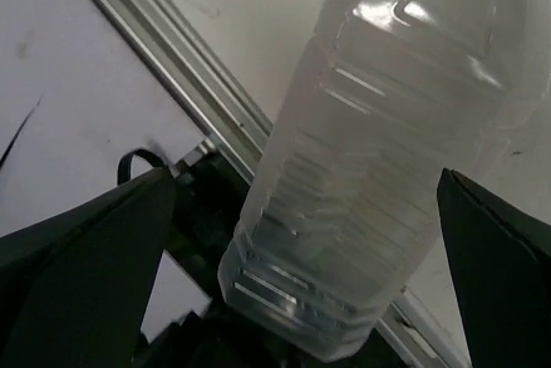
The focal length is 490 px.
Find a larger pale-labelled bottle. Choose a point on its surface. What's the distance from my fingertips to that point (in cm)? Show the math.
Where the fingertips would meet: pixel (305, 179), depth ≈ 14.9 cm
Larger pale-labelled bottle: pixel (424, 65), depth ≈ 21.4 cm
Ahead = object depth − fingertip depth = 21.4 − 14.9 = 6.5 cm
Right of the fingertips ≈ 4.9 cm
Down from the fingertips ≈ -4.2 cm
Distance = √(ahead² + right² + down²) = √(6.5² + 4.9² + (-4.2)²) = 9.2 cm
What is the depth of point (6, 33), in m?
0.32
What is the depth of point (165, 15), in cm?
27.4
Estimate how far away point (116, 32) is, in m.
0.29
